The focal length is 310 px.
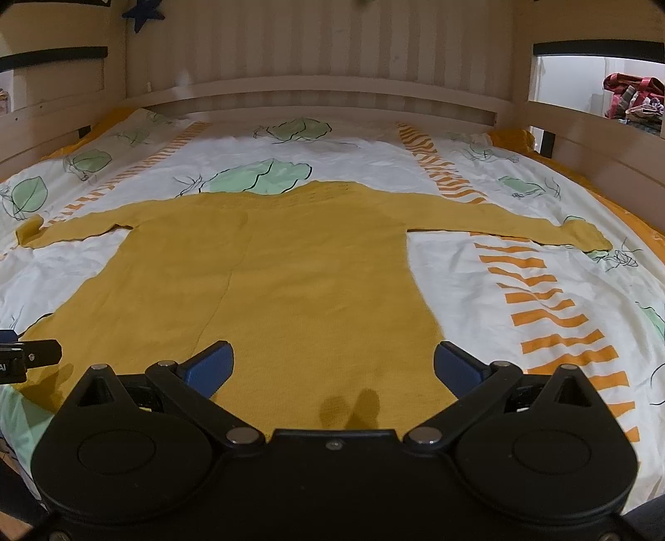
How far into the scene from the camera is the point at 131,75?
105.2cm

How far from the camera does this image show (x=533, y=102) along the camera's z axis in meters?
0.95

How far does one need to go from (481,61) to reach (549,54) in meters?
0.35

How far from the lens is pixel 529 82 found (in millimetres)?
948

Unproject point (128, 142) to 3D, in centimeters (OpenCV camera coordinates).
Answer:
(-73.7, -46.4, 85.1)

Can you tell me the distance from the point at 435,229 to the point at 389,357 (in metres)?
0.25

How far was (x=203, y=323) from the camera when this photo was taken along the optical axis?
0.811ft

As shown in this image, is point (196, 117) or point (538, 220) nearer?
point (538, 220)

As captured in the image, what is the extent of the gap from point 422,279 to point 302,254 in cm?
13.4

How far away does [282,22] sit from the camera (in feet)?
3.27

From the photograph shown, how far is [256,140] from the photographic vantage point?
932mm

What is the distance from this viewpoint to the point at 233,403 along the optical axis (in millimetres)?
183

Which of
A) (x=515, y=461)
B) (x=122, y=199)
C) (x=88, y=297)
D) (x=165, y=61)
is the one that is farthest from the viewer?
(x=165, y=61)

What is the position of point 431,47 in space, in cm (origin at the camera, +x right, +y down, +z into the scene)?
(41.1, -98.4, 104.3)

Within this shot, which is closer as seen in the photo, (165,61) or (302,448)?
(302,448)

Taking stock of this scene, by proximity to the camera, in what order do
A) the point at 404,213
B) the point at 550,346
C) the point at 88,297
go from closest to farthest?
the point at 550,346 → the point at 88,297 → the point at 404,213

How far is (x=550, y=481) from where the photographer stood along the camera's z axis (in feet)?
0.12

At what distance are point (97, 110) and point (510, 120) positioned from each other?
1.88 meters

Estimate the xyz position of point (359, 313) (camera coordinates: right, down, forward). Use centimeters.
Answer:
(1.9, 3.3, 26.3)

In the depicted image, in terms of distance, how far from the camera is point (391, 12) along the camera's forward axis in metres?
0.96

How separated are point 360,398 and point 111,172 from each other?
962 millimetres

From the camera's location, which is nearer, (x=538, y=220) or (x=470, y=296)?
(x=470, y=296)

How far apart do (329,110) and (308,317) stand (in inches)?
46.58
